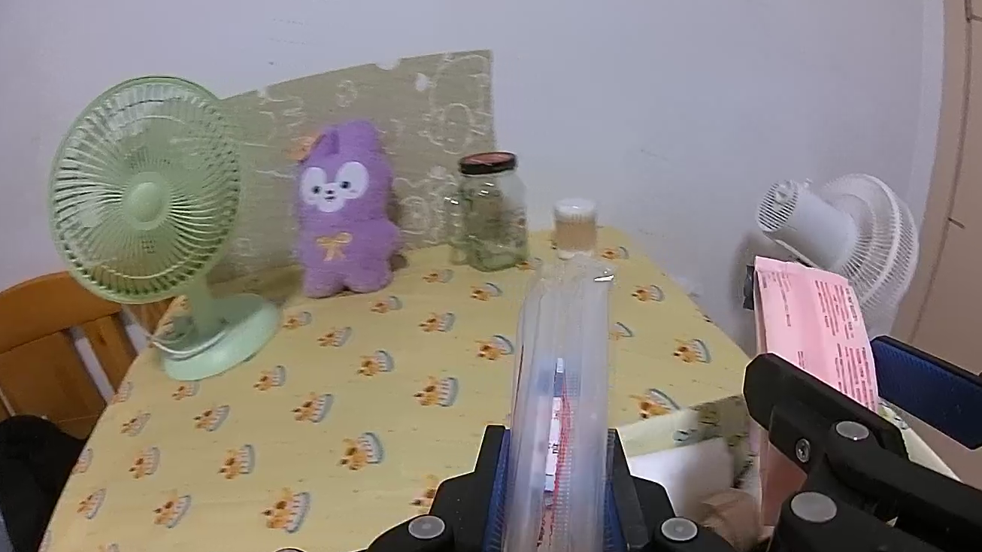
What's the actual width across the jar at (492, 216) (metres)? 0.087
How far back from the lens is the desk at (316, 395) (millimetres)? 382
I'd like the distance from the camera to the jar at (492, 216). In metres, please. 0.547
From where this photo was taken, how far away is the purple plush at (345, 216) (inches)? 20.0
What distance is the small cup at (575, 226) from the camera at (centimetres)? 57.9
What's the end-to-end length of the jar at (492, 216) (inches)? 5.9
